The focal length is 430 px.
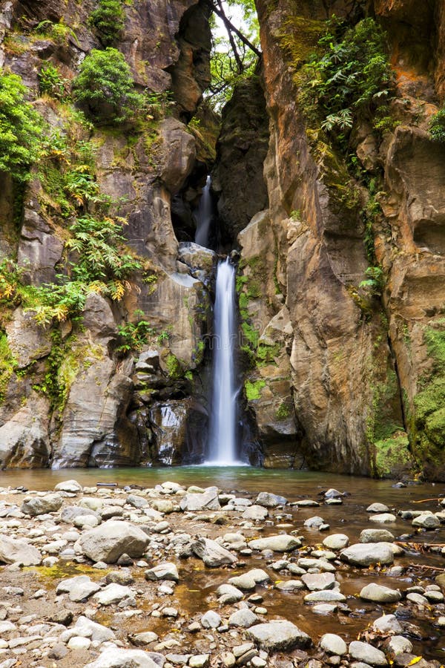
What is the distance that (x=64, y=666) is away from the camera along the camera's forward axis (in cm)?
200

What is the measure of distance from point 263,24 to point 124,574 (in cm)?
1686

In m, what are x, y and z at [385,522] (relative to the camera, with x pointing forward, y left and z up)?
(4.79, -1.83, -2.13)

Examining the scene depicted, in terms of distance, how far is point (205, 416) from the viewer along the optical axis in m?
14.6

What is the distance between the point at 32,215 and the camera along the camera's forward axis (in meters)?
13.4

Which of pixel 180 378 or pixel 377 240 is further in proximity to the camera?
pixel 180 378

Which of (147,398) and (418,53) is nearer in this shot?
(418,53)

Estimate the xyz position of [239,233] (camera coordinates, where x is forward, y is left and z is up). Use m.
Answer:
(17.16, -0.70, 4.05)

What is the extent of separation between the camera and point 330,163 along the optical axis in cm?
1084

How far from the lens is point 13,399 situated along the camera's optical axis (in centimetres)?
1152

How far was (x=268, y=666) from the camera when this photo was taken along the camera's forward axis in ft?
6.89

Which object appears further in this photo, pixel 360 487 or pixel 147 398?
pixel 147 398

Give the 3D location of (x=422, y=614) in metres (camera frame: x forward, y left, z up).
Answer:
(2.61, -1.23, -1.72)

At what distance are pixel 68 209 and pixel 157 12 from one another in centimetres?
1139

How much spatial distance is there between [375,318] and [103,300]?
8.45m

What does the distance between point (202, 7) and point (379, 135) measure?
56.4 ft

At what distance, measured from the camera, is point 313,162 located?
1147cm

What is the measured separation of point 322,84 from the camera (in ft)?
38.3

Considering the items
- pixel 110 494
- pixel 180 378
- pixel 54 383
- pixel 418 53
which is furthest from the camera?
pixel 180 378

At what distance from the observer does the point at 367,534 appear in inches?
157

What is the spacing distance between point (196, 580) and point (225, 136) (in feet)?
68.2

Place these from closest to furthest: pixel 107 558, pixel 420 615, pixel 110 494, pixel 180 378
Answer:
1. pixel 420 615
2. pixel 107 558
3. pixel 110 494
4. pixel 180 378

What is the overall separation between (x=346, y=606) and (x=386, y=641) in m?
0.45
